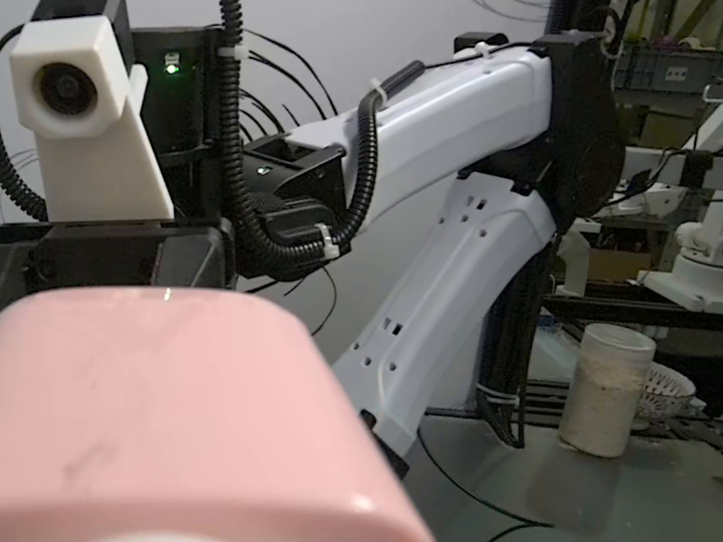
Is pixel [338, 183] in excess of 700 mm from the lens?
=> no
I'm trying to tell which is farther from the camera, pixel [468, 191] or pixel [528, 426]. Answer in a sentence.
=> Of pixel [468, 191] and pixel [528, 426], the one with the larger depth is pixel [528, 426].
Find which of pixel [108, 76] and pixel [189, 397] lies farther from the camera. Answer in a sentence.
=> Of pixel [108, 76] and pixel [189, 397], the more remote from the camera is pixel [108, 76].
